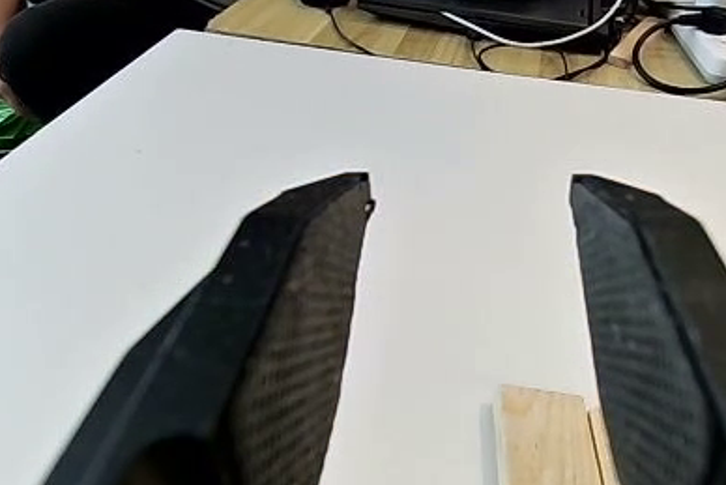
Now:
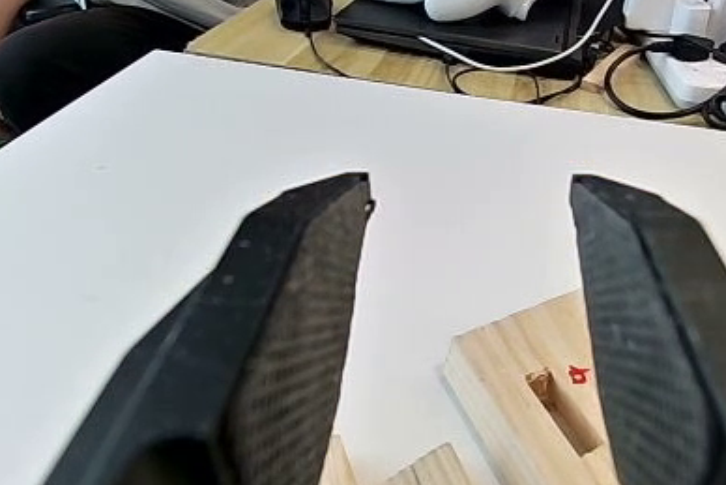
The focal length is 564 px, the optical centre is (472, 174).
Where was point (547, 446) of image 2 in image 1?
hidden
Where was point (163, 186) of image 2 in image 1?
[200, 172]
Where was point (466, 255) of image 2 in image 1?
[510, 239]
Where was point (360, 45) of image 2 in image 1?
[382, 22]
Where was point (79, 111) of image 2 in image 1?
[107, 95]
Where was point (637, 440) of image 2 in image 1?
on the gripper
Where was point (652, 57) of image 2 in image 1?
[678, 30]
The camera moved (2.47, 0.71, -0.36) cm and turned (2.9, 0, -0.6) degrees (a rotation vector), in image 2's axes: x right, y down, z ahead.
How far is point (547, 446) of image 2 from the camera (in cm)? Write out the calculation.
Match in image 1: hidden, so can't triangulate
Depth: about 20.9 cm
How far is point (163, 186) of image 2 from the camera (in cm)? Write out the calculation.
Match in image 1: (200, 172)
Lens distortion: small
Without the rotation = (200, 172) rotated by (-2.9, 0, 0.6) degrees = (200, 198)
Disparity in x = 200 - 163 = 37 px
Pixels from centre = 200 - 472 = -272 px
Depth = (focal length * move right - pixels from centre * move ahead) / disparity = (564 * 2.47 - (-272) * (-0.36)) / 37 = (1393.08 - 97.92) / 37 = 1295.16 / 37 = 35.0 cm
